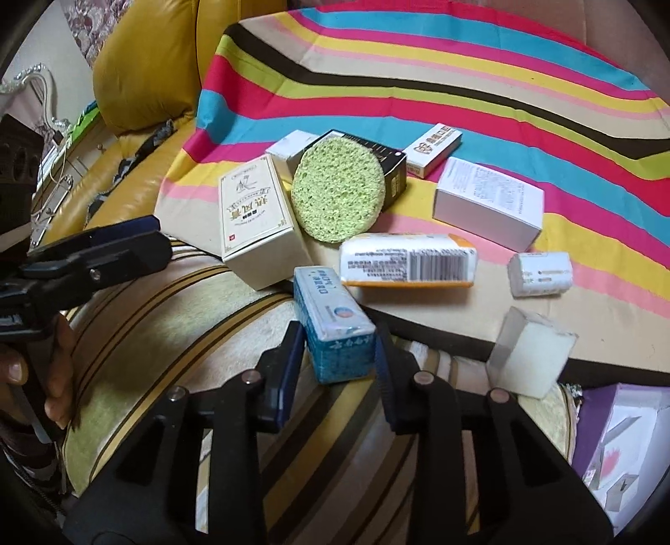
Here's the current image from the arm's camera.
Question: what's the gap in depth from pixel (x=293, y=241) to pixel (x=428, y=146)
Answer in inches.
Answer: 2.1 inches

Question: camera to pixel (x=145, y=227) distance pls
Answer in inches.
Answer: 5.8 inches

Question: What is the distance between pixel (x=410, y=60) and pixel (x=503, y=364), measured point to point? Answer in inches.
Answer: 19.4 inches

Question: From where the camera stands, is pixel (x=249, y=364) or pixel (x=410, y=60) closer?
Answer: Pixel (x=249, y=364)

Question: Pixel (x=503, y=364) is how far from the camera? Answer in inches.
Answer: 4.3 inches

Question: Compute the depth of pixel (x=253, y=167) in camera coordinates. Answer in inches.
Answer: 7.5 inches

